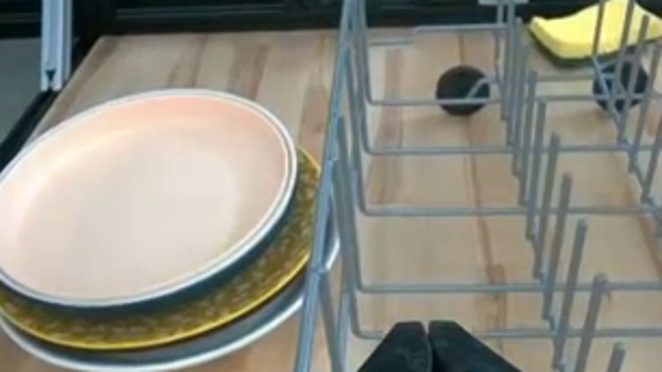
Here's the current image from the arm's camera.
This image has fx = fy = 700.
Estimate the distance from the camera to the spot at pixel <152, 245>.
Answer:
~0.425 metres
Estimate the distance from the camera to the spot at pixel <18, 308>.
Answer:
~0.398 metres
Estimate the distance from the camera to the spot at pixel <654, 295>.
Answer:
~0.417 metres
